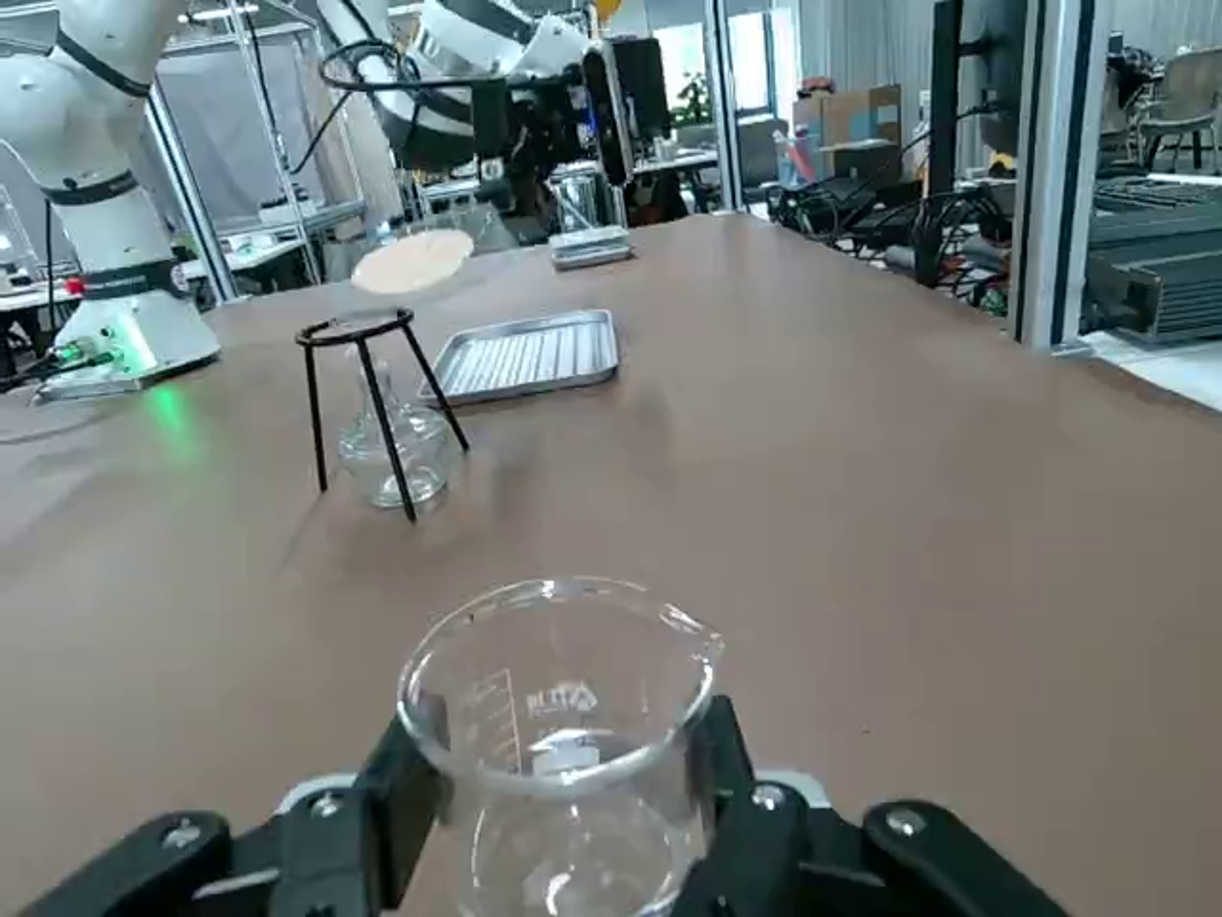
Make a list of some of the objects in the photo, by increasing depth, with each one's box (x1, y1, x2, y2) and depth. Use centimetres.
1. clear glass flask: [338, 352, 460, 510]; 52.1 cm
2. silver metal tray: [433, 309, 619, 405]; 79.5 cm

